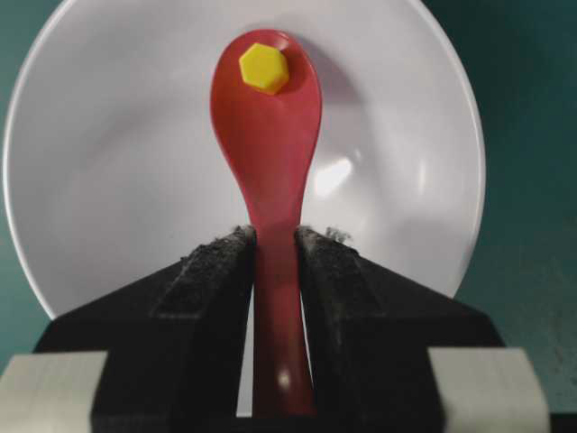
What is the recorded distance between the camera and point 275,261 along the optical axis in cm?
16.1

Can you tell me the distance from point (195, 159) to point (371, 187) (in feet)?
0.236

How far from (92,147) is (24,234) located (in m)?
0.040

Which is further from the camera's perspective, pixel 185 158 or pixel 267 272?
pixel 185 158

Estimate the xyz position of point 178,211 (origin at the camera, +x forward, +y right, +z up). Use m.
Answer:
(0.239, -0.043, 0.005)

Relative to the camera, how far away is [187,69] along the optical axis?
22.2 centimetres

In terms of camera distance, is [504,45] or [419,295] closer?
[419,295]

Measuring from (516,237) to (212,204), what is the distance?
122 millimetres

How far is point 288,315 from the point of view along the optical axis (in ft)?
0.498

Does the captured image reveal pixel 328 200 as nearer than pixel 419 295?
No

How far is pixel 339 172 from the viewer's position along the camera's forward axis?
233 mm

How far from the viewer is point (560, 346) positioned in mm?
232

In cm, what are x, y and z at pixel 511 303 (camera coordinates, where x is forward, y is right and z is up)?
(23.4, 9.1, -3.1)

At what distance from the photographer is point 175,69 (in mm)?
221

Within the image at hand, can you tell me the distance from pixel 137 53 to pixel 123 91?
0.015 meters

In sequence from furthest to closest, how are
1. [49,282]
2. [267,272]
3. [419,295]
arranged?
[49,282], [267,272], [419,295]

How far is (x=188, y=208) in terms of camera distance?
24.0cm

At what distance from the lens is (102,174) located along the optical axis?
219mm

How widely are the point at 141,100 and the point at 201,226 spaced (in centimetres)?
5.5

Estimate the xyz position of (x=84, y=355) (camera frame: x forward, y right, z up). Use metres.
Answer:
(0.077, -0.026, -0.017)

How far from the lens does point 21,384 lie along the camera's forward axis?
72 millimetres

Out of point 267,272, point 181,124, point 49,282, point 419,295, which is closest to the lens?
point 419,295

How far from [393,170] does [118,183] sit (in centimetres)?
10.4
